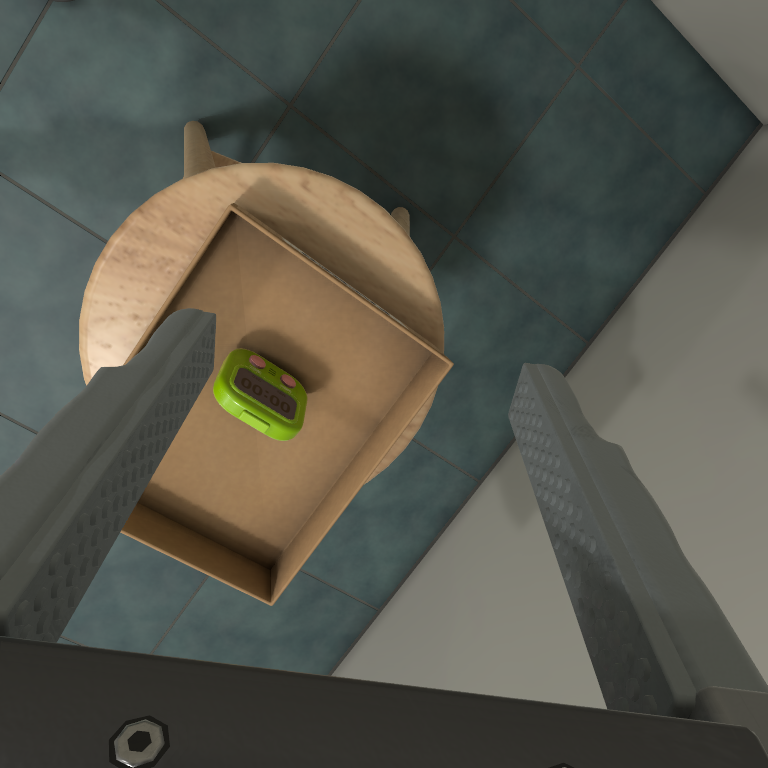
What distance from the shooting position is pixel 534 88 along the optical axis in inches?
35.98

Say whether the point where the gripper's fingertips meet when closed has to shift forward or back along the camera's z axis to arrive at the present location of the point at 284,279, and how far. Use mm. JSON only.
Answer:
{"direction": "forward", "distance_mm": 318}

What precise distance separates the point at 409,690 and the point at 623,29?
1069 millimetres

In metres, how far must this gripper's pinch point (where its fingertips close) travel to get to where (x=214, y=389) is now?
0.293

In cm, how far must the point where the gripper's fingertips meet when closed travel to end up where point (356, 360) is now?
34.8

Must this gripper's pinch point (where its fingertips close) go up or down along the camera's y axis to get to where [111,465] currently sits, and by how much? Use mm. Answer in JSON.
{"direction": "down", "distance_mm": 18}

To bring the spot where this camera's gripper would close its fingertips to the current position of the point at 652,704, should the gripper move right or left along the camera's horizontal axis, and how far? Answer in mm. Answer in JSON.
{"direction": "right", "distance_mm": 40}

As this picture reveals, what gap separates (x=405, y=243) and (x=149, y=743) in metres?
0.469

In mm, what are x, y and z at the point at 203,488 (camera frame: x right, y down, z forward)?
(-151, 88, 524)

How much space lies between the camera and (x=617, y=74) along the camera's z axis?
3.050 ft

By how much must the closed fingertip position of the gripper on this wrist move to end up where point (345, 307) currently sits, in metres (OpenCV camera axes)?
(-0.026, -0.056, 0.333)

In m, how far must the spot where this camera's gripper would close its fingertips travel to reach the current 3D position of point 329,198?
0.339

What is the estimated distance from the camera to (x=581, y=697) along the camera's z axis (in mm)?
694

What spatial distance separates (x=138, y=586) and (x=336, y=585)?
0.330 m

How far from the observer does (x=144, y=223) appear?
45.8 centimetres

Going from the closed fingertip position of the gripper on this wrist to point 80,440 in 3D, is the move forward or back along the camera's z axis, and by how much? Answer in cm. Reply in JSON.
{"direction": "back", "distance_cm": 6.6}

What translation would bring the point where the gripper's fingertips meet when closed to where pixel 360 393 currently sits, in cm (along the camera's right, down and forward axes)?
(-1.5, 1.3, 35.7)

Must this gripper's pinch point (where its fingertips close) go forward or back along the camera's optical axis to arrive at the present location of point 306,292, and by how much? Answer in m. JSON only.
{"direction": "forward", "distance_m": 0.324}

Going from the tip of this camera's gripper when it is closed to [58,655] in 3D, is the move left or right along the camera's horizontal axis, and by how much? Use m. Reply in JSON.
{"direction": "left", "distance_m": 0.026}

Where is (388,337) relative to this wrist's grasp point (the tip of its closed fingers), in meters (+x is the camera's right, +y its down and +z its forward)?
(0.008, -0.033, 0.347)
